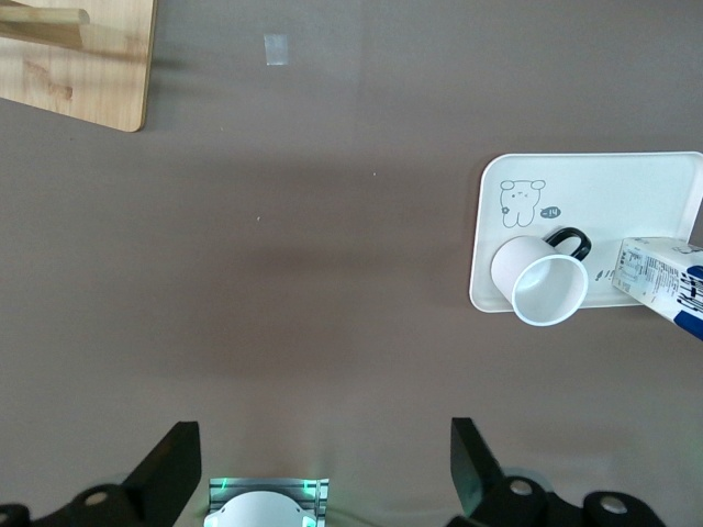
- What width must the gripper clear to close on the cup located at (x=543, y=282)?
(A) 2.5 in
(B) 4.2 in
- (B) 4.2 in
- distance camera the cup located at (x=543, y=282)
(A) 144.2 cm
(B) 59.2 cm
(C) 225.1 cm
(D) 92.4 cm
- (B) 59.2 cm
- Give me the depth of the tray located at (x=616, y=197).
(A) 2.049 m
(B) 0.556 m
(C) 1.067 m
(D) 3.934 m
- (B) 0.556 m
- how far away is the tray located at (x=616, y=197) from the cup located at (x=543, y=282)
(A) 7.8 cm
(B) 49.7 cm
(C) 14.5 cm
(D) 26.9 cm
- (C) 14.5 cm
